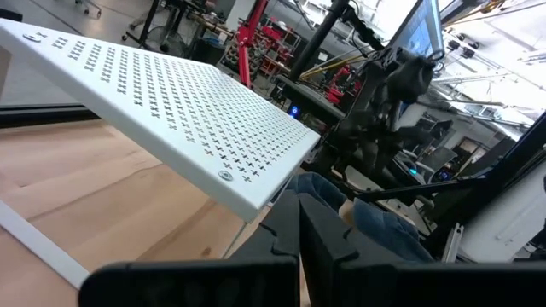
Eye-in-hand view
[request] Give me the depth of the spot at pixel (227,214). Answer in cm.
[reply] 40.2 cm.
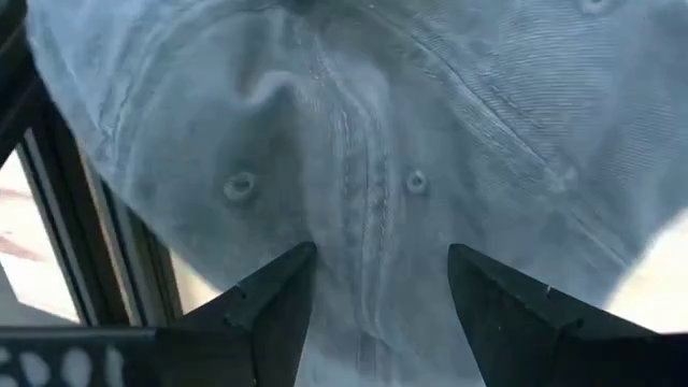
[request] Give me the depth of the spot at pixel (471,215). Answer in cm.
[reply] 12.0 cm.
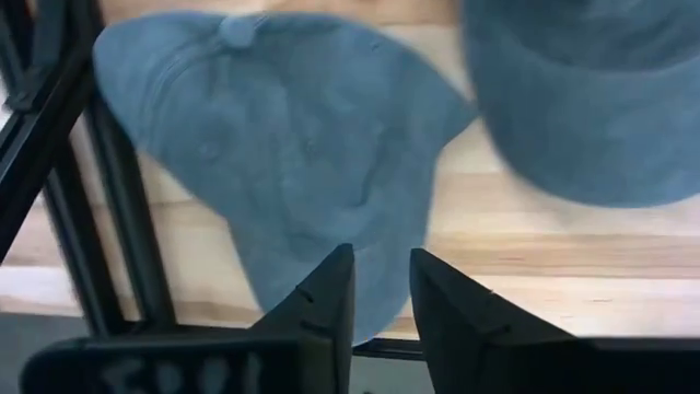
[request] Give me the depth of the spot at pixel (186,308). Answer in cm.
[reply] 32.5 cm.
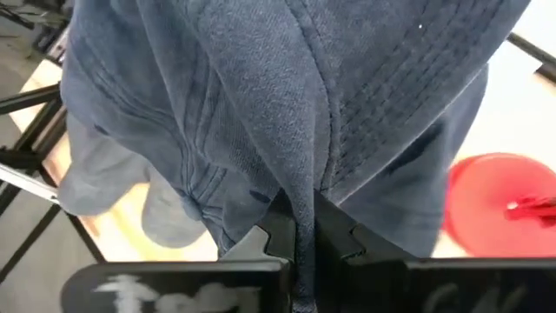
[request] Give me the depth of the spot at pixel (193,227). Answer in cm.
[reply] 48.8 cm.
